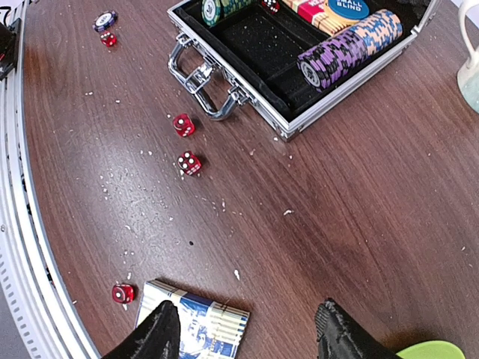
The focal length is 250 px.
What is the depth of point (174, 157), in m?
0.235
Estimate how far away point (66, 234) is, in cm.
22.8
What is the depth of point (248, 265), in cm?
20.7
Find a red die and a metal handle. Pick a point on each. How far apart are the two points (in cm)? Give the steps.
Red die: at (190, 164), depth ~ 21.5 cm
Metal handle: at (193, 81), depth ~ 23.4 cm
Offset in the image plane ~ 8.3 cm
Depth offset = 23.4 - 21.5 = 1.9 cm
Distance = sqrt(offset in the image plane**2 + depth offset**2) = sqrt(8.3**2 + 1.9**2) = 8.5 cm
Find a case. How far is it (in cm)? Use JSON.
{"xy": [253, 46], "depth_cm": 24.9}
